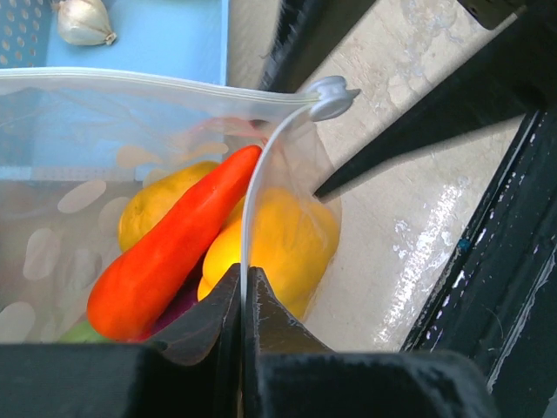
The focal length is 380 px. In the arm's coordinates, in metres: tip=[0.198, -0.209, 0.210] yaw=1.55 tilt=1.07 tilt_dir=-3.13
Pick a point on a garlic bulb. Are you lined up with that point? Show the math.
Garlic bulb: at (84, 19)
Where the gripper would land, going straight down: (269, 287)
Error right in the image ≈ -0.175 m
Error up in the image ≈ 0.246 m
Image right, in the arm's axes = (cos(yaw), sin(yaw)) = (cos(1.55), sin(1.55)) = (0.021, 1.000)
Image up, in the arm's axes = (-sin(yaw), cos(yaw)) = (-1.000, 0.021)
Move = error right × image right + error up × image up = -0.175 × (0.021, 1.000) + 0.246 × (-1.000, 0.021) = (-0.250, -0.170) m
New position = tip + move = (0.198, -0.209) + (-0.250, -0.170) = (-0.052, -0.379) m
Distance to move = √((-0.250)² + (-0.170)²) = 0.302 m
Lined up (within 0.02 m)? 0.302 ≥ 0.02, so no
